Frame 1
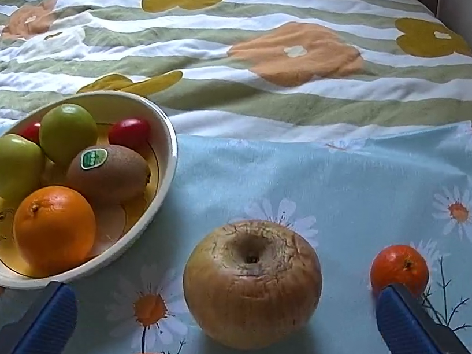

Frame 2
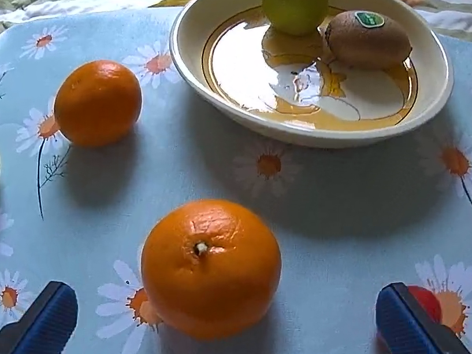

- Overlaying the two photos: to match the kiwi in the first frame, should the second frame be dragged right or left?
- Left
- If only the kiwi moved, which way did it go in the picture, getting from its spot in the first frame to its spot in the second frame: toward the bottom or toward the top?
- Toward the top
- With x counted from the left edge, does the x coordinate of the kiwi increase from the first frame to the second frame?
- Yes
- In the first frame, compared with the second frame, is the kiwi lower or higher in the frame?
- Lower
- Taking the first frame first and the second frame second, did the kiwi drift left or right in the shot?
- Right
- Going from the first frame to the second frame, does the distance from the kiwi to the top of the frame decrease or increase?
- Decrease
